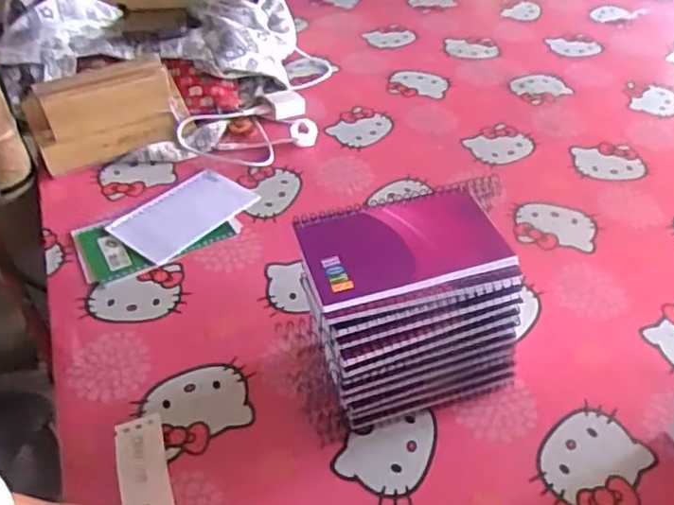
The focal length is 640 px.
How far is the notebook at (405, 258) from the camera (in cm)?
42.8
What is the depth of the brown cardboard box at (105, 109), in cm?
69.2
